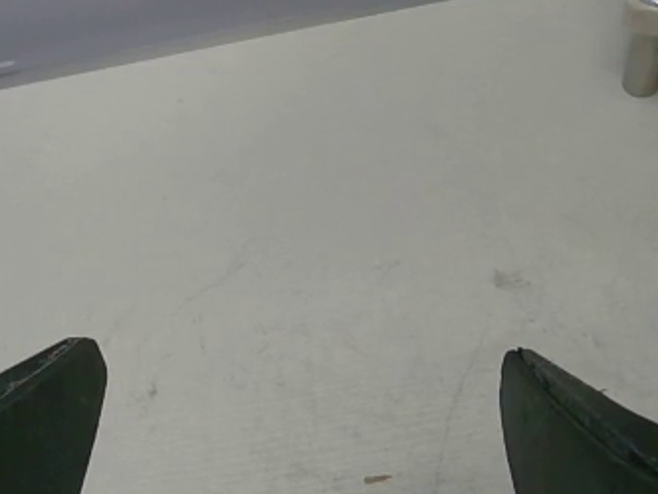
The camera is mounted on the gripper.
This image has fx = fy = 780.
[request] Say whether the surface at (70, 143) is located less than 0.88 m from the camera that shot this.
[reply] yes
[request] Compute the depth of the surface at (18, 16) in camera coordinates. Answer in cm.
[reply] 58.7 cm
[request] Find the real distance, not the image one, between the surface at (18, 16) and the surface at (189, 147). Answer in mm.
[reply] 195 mm
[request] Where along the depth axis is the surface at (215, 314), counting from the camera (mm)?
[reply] 421 mm
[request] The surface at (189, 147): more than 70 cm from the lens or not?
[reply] no
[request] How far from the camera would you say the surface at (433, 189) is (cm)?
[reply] 46.0 cm
